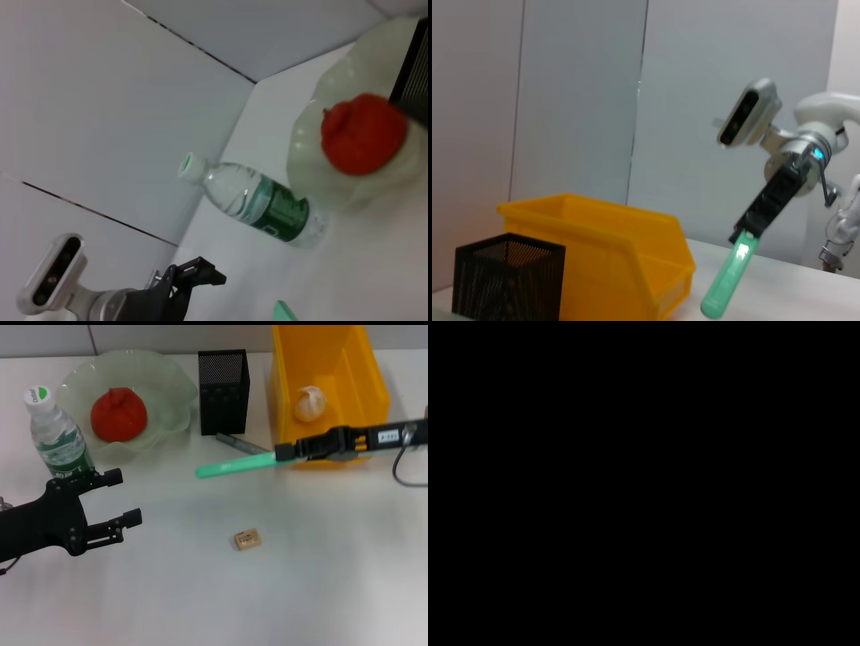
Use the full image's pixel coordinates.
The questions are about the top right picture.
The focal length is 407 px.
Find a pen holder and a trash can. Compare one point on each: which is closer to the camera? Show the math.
Pen holder: at (505, 280), depth ≈ 34.4 cm
Trash can: at (612, 254), depth ≈ 43.4 cm
Comparison: 34.4 < 43.4
Closer to the camera: pen holder
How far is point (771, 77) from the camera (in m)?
0.86
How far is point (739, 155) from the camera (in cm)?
88.9
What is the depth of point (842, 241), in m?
1.88
